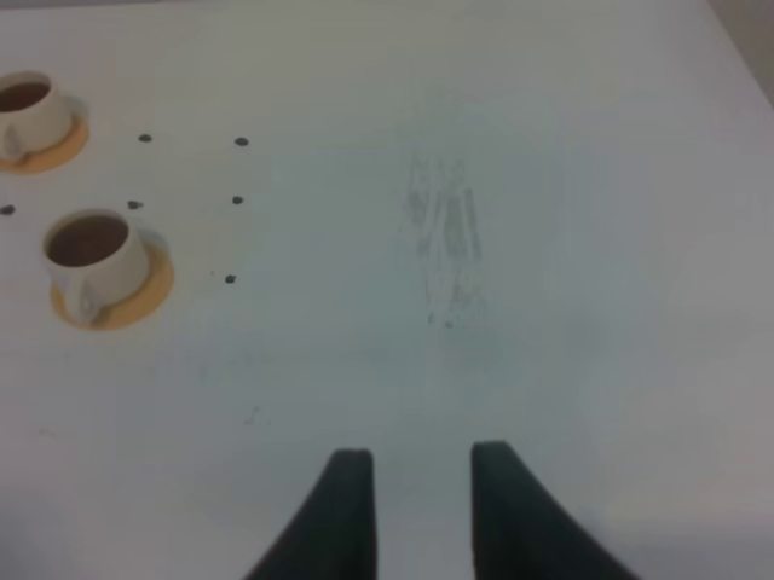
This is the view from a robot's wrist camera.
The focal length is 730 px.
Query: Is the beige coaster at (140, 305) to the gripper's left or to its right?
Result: Left.
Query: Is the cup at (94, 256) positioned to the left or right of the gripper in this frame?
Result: Left.
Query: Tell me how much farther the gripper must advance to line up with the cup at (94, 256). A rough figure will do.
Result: 321 millimetres.
